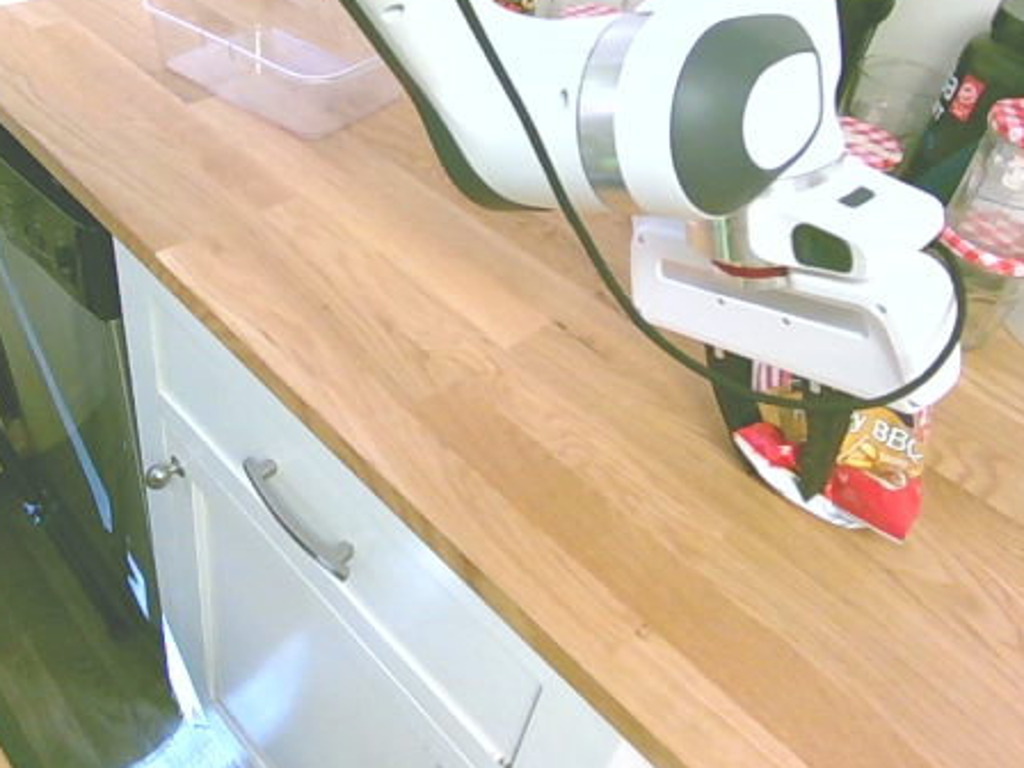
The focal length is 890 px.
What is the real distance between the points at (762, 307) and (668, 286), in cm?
7.1
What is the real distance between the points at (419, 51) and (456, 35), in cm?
2.1
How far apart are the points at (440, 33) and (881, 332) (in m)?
0.264
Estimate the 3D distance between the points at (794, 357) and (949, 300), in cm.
8.7
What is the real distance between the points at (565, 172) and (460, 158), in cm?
6.4
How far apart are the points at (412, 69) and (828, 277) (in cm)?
23.2
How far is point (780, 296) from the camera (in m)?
0.493
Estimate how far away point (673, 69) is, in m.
0.363
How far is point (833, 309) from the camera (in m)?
0.466
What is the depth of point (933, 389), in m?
0.436
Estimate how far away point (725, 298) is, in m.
0.526
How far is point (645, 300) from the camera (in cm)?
58.8
